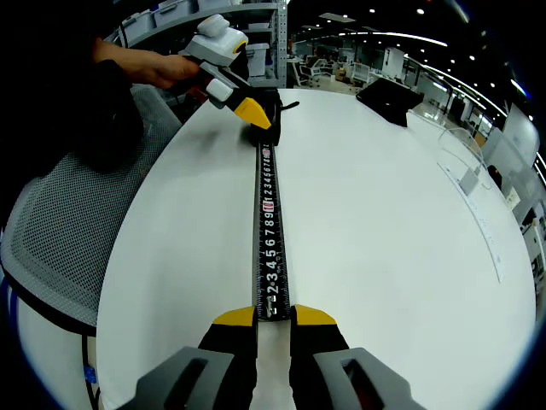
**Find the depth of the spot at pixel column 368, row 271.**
144 mm

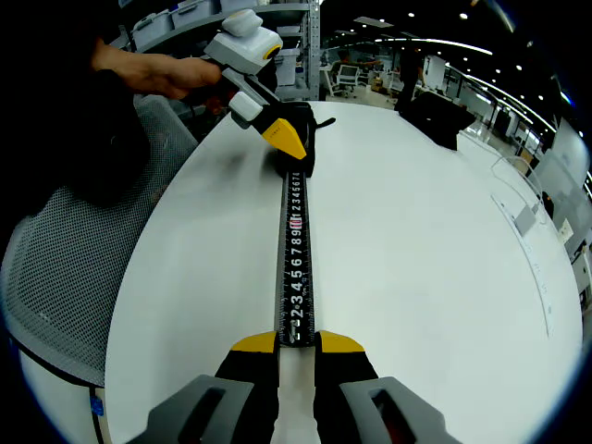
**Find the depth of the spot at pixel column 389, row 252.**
170 mm

